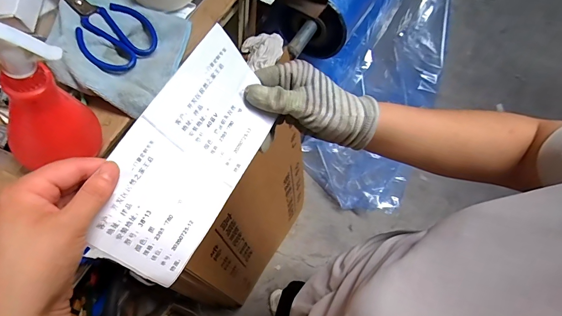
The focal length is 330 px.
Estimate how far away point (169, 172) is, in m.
0.275
